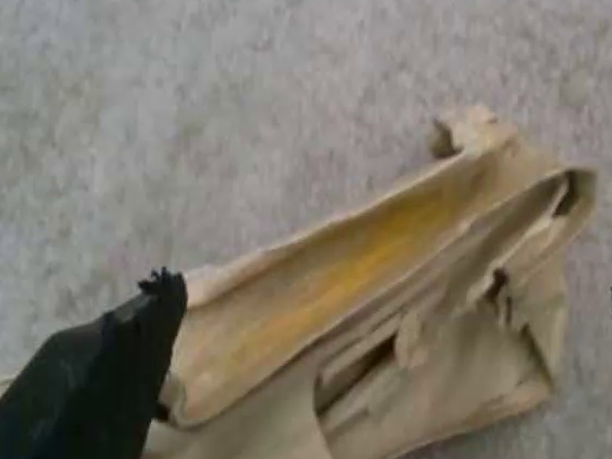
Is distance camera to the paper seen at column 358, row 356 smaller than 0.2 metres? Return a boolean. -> True
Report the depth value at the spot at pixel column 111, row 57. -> 0.235 metres.
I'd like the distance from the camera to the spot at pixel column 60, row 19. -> 0.245 metres.
